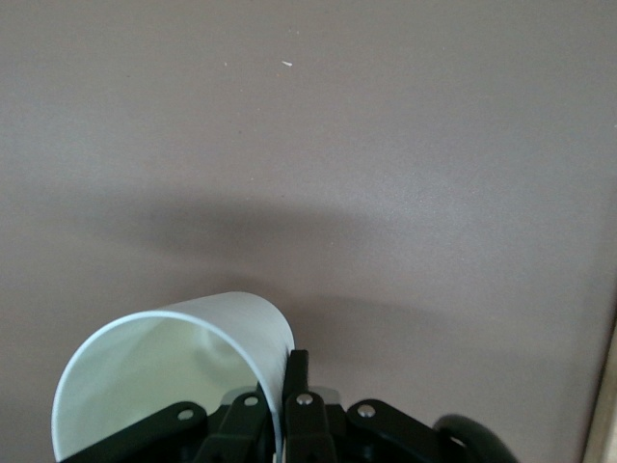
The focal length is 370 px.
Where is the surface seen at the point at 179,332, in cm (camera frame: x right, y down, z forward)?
(-6.6, 5.0, 18.7)

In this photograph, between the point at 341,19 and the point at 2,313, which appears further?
the point at 2,313

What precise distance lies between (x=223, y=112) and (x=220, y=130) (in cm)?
1.2

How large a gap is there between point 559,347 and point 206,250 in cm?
23.0

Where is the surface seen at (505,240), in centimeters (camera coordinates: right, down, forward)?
(12.0, 0.5, 22.9)

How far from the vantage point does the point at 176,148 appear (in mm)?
241

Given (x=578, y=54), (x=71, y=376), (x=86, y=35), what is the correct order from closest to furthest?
1. (x=71, y=376)
2. (x=578, y=54)
3. (x=86, y=35)

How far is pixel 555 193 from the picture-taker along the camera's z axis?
0.739 ft

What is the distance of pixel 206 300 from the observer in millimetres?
174

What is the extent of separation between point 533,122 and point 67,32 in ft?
0.994

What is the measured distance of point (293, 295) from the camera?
239 mm

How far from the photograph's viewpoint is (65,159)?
0.246m

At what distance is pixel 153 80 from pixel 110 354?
0.180 m

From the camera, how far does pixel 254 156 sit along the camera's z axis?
238mm

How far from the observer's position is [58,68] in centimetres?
24.4

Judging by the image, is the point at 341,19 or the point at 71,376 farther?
the point at 341,19

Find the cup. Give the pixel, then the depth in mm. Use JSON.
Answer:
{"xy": [164, 371], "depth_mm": 170}

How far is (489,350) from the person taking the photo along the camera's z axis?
0.760 ft
